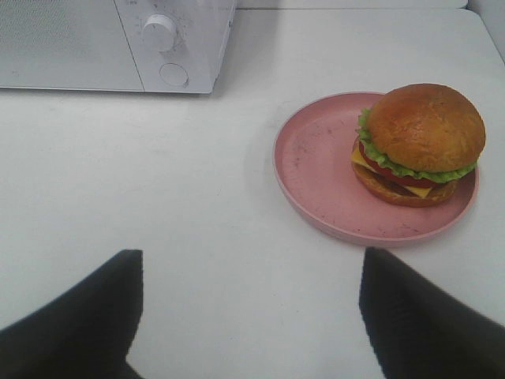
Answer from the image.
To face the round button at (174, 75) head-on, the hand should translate 91 mm to the left and 10 mm up.
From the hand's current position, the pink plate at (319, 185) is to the right.
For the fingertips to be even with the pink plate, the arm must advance 296 mm.
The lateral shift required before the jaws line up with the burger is 154 mm to the right.
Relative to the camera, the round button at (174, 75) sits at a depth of 507 mm.
